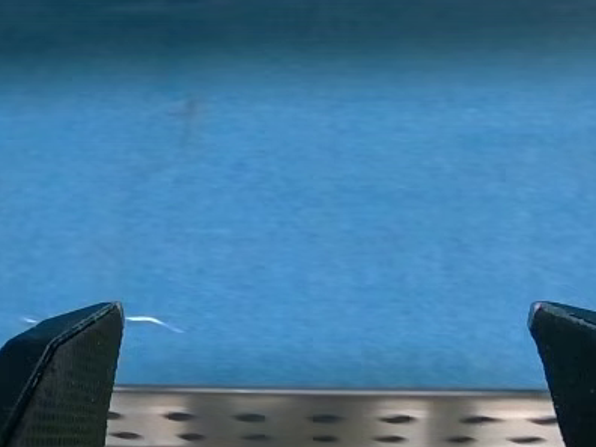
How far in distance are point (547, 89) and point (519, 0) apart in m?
0.049

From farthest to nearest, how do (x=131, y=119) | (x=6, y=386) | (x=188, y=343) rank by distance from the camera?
(x=131, y=119), (x=188, y=343), (x=6, y=386)

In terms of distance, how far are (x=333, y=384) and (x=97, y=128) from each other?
0.113m

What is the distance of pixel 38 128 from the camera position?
19.3cm

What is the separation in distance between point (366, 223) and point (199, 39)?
10.0 centimetres

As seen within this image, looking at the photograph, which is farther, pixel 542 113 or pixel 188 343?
pixel 542 113

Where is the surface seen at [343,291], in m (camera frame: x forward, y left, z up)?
(0.158, -0.012, -0.018)

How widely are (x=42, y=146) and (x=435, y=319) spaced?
132mm

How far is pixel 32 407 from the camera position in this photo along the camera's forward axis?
6.4 cm

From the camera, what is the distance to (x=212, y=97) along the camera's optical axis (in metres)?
0.200

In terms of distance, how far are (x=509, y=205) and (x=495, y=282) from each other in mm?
26

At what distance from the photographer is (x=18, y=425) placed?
2.40 inches

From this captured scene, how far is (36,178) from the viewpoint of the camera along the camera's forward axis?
7.07 inches

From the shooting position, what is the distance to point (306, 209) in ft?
0.565

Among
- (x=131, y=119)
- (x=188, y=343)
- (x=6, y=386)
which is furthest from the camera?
(x=131, y=119)

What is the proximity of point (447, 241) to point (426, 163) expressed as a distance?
2.8cm

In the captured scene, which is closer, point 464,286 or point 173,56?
point 464,286

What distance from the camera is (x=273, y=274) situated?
16.0cm

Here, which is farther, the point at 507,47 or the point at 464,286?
the point at 507,47

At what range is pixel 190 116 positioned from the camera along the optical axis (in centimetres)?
19.5

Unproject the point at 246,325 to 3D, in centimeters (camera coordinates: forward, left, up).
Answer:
(15.2, 1.3, -2.7)

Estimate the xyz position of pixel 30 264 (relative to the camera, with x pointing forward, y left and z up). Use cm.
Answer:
(16.2, 7.5, -1.1)

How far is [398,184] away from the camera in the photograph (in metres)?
0.178
